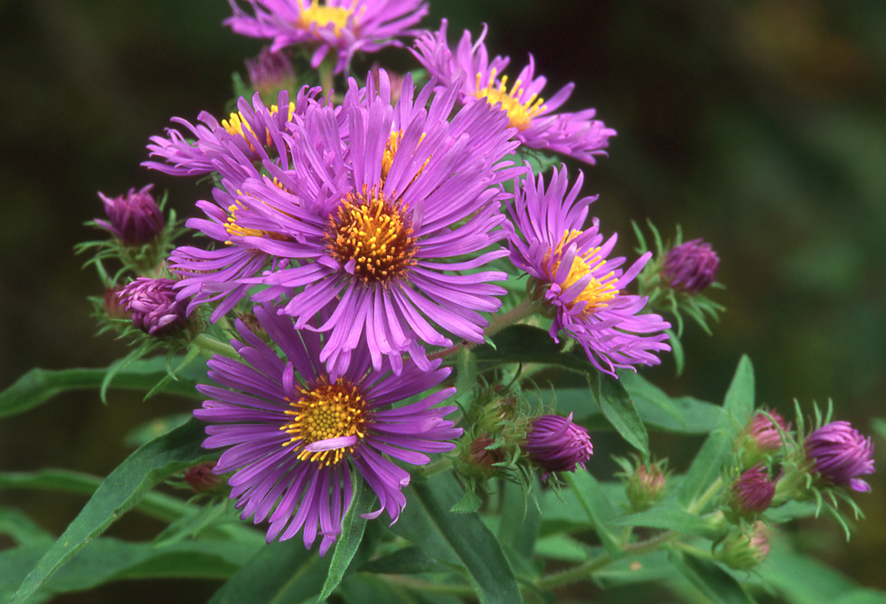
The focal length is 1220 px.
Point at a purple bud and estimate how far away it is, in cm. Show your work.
Position in the image: (841, 454)
Edge pixels: (814, 431), (870, 485)
Size in the image = sqrt((870 - 814)^2 + (485 - 431)^2) = 78 px
True size ≈ 1.1 cm
Distance from the camera = focal length * true size / size in the image = 1220 * 1.1 / 78 = 17.2 cm
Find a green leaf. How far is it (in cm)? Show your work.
Position in the image: (720, 437)
Edge pixels: (687, 505), (752, 368)
Size in the image = sqrt((752 - 687)^2 + (505 - 368)^2) = 152 px
True size ≈ 2.6 cm
Distance from the camera = focal length * true size / size in the image = 1220 * 2.6 / 152 = 20.9 cm
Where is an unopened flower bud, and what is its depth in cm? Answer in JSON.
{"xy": [154, 305], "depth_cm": 16.1}
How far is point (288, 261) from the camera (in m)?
0.158
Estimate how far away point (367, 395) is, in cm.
16.3
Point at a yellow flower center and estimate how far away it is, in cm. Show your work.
Position in the image: (371, 236)
Edge pixels: (344, 198), (400, 275)
Size in the image = sqrt((400 - 344)^2 + (275 - 198)^2) = 95 px
True size ≈ 1.3 cm
Distance from the camera = focal length * true size / size in the image = 1220 * 1.3 / 95 = 16.7 cm
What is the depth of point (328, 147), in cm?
15.8
